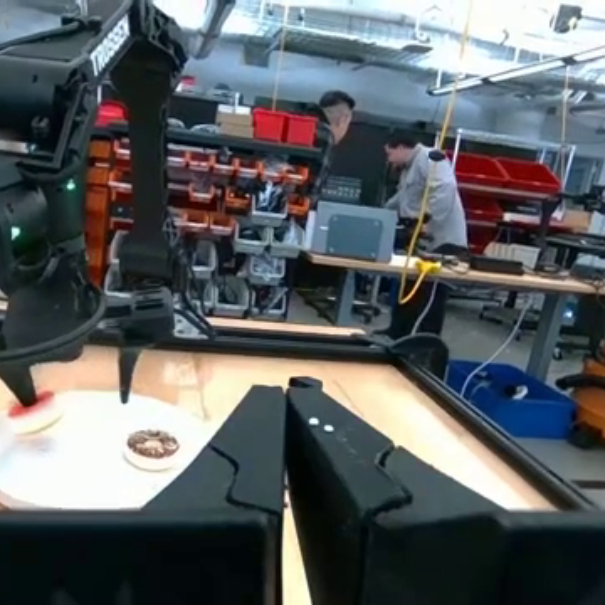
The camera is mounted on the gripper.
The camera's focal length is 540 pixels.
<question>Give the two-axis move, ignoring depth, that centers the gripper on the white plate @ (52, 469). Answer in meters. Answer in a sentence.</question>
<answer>The move is 0.150m to the left and 0.214m down.</answer>
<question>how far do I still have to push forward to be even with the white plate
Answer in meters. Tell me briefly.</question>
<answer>About 0.254m, forward only.</answer>
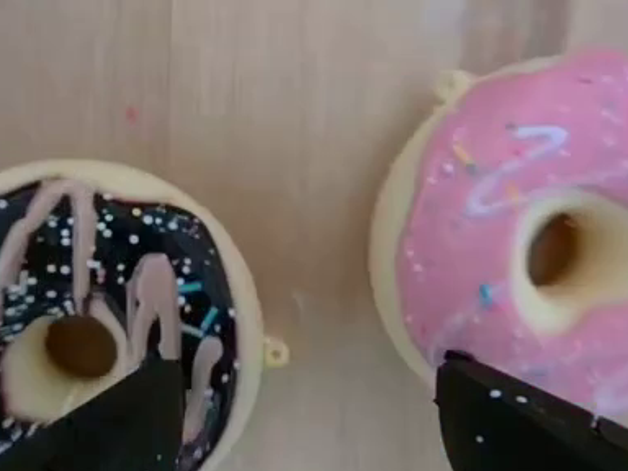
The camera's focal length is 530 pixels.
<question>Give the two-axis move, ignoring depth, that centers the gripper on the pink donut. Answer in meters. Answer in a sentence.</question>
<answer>The move is 0.053m to the right and 0.048m up.</answer>
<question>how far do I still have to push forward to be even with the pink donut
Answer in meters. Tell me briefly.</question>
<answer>About 0.007m, forward only.</answer>
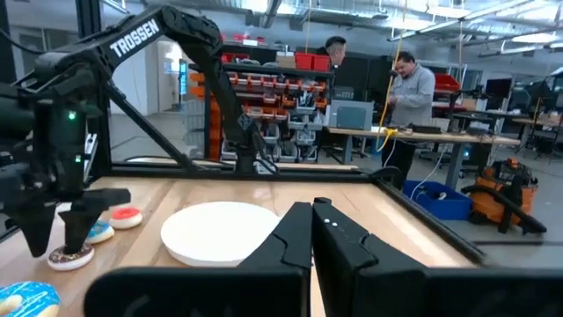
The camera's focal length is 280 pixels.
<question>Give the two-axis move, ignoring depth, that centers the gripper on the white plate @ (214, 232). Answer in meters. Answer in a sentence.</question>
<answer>The move is 0.125m to the left and 0.220m down.</answer>
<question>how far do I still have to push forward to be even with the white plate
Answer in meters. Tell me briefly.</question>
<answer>About 0.297m, forward only.</answer>
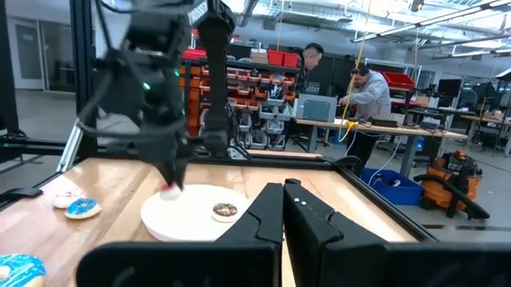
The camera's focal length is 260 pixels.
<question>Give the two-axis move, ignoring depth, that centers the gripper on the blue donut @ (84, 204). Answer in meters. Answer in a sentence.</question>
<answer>The move is 0.302m to the left and 0.189m down.</answer>
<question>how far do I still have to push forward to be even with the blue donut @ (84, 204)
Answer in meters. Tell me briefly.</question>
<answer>About 0.269m, forward only.</answer>
